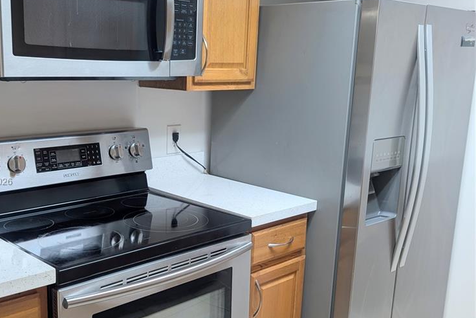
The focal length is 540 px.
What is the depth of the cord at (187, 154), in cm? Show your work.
Edge pixels: (172, 131), (205, 173)
True size ≈ 24.5 cm
Size in pixels = sqrt((205 - 172)^2 + (173 - 131)^2) = 53 px
Distance from the camera = focal length * true size / size in pixels = 540 * 24.5 / 53 = 249.6 cm
